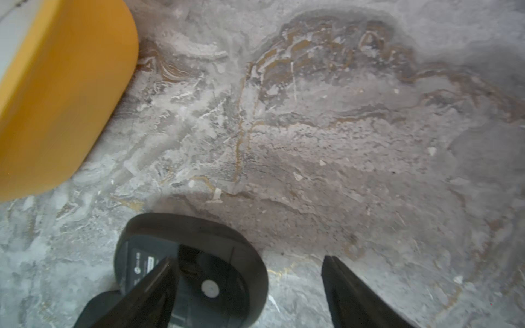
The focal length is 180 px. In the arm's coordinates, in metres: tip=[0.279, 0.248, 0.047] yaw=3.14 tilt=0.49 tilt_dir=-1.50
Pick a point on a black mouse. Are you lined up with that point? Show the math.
Black mouse: pixel (196, 241)
Going straight down, the gripper lands at: (253, 259)
Error right in the picture ~ -0.031 m
Error up in the picture ~ 0.009 m
Picture right, in the arm's axes = (cos(yaw), sin(yaw)) = (cos(3.14), sin(3.14)) = (-1.000, 0.002)
Picture up, in the arm's axes = (-sin(yaw), cos(yaw)) = (-0.002, -1.000)
Move = error right * picture right + error up * picture up = -0.031 * (-1.000, 0.002) + 0.009 * (-0.002, -1.000) = (0.031, -0.009) m
Goal = tip + move = (0.279, 0.248) + (0.031, -0.009) = (0.310, 0.239) m
Distance to move = sqrt(0.031**2 + (-0.009)**2) = 0.032 m
Lined up (within 0.02 m)? 0.032 >= 0.02, so no
